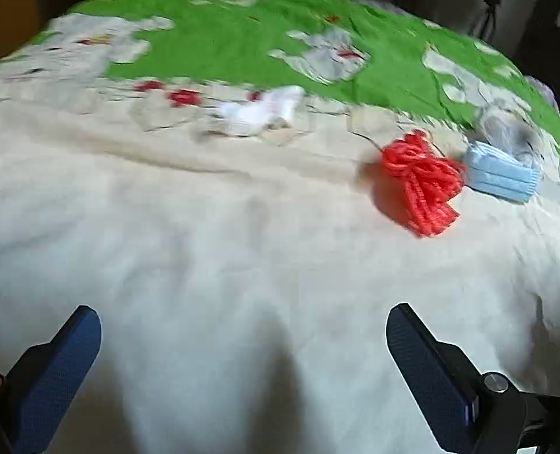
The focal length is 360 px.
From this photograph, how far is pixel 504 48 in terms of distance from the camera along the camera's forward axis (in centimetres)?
145.2

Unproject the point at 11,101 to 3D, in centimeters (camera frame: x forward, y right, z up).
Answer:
(23.1, -23.2, 10.8)

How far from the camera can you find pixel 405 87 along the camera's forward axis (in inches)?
14.40

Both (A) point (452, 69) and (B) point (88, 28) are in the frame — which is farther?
(A) point (452, 69)

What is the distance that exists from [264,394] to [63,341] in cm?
9.4

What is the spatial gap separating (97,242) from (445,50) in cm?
61.8

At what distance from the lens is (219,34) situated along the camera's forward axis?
37.8cm

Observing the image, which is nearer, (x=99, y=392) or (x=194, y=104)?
(x=99, y=392)

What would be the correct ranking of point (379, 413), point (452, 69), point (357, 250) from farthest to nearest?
point (452, 69) → point (357, 250) → point (379, 413)

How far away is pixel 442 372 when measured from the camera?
0.254ft

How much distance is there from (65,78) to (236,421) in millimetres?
316

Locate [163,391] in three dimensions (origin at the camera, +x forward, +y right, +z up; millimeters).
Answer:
(136, -49, -72)

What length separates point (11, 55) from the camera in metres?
0.30

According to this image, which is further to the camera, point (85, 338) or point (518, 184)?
point (518, 184)

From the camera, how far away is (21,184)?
18.8cm

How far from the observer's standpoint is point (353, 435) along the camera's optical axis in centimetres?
13.9

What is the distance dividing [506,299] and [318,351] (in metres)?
0.14

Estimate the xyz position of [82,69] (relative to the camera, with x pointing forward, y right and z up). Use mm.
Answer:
(283, -190, 153)

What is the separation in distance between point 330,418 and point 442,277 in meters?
0.11

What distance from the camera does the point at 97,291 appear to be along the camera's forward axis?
0.518 feet

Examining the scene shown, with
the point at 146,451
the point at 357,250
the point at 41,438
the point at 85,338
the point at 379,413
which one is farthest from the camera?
the point at 357,250

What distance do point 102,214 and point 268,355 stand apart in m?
0.12

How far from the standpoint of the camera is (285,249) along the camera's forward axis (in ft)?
0.65
